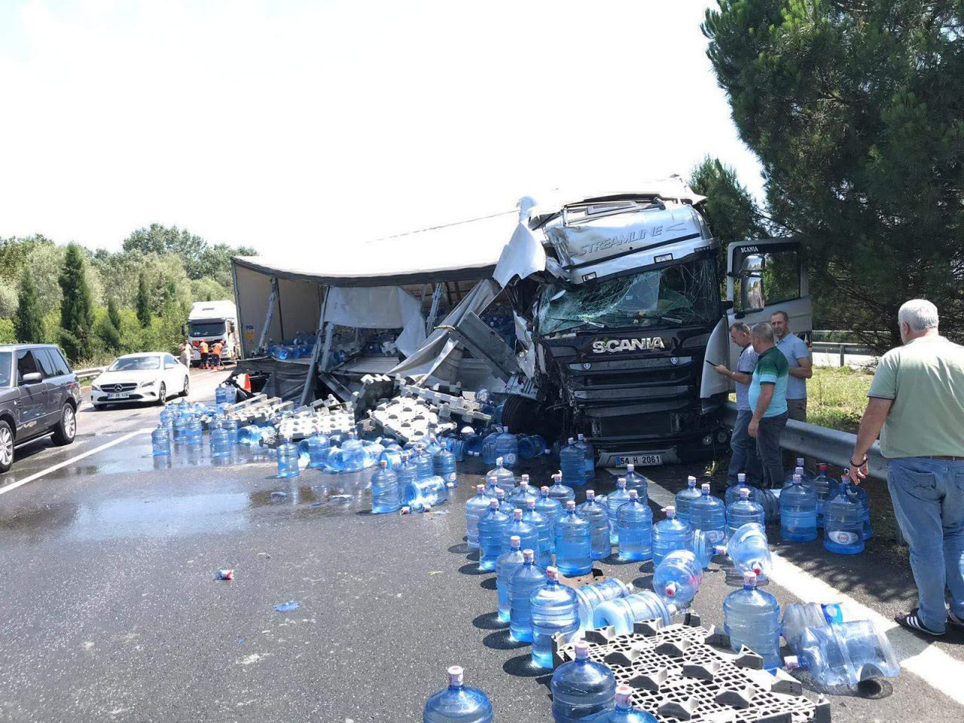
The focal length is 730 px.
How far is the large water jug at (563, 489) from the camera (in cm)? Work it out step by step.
Opposite edges: (555, 473), (574, 500)
Real span: about 29.8 cm
Span in the image = sqrt((574 - 555)^2 + (500 - 473)^2) = 33 px
Distance from the camera = focal length * real span / span in the image = 730 * 29.8 / 33 = 659.2 cm
